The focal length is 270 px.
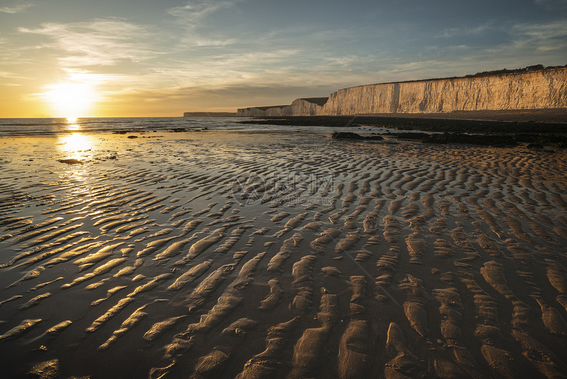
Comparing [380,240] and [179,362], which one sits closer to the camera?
[179,362]

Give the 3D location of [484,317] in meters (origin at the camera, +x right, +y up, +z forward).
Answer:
(2.12, -1.35, 2.80)

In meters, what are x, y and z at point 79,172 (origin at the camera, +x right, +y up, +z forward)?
(-7.65, 0.66, 9.98)

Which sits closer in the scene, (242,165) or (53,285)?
(53,285)

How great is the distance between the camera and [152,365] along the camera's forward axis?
90.7 inches

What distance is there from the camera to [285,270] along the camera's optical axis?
3.76 metres

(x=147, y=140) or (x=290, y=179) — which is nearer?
(x=290, y=179)

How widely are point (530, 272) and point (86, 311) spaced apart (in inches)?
219

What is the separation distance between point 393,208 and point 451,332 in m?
3.84

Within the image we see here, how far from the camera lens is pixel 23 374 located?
2230mm

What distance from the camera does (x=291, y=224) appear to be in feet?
17.5

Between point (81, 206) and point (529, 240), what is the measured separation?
9.06 meters

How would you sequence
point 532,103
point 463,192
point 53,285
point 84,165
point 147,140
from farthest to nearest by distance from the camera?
point 532,103
point 147,140
point 84,165
point 463,192
point 53,285

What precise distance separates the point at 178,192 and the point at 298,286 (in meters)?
5.21

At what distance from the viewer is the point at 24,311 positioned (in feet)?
9.60

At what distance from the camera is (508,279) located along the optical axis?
345 cm

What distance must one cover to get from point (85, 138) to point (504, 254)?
111 ft

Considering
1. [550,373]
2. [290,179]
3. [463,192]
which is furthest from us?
[290,179]

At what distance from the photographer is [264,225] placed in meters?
5.29

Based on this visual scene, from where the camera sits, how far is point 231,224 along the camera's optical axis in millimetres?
5281

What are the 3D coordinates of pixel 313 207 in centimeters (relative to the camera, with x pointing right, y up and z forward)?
(71, -43, 630)

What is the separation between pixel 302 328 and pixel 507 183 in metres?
8.74

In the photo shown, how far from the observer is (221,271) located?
3.70 metres
